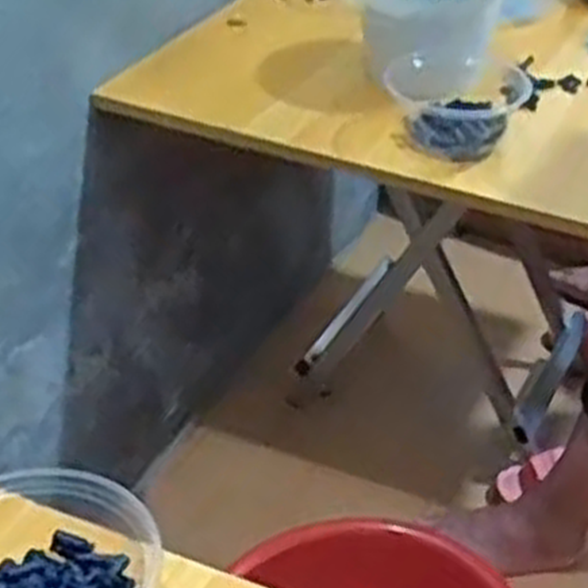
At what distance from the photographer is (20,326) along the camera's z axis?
1.075 metres

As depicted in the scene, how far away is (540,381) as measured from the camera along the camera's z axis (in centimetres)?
142.9

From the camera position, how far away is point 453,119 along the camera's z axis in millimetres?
973

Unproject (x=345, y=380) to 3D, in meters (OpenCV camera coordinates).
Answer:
(0.078, 0.132, 1.542)

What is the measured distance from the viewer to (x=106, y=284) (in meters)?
1.172

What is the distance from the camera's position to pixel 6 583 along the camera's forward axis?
0.551m

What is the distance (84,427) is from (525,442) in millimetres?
542

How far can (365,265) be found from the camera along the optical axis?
1.715 meters

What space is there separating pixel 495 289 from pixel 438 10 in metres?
0.612

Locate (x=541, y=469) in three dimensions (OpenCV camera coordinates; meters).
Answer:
(0.319, 0.226, 1.275)

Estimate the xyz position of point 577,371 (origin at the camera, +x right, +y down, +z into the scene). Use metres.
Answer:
(0.423, 0.113, 1.484)

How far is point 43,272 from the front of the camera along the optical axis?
3.572 ft

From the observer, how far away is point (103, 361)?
1.187 meters

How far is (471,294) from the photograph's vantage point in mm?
1585
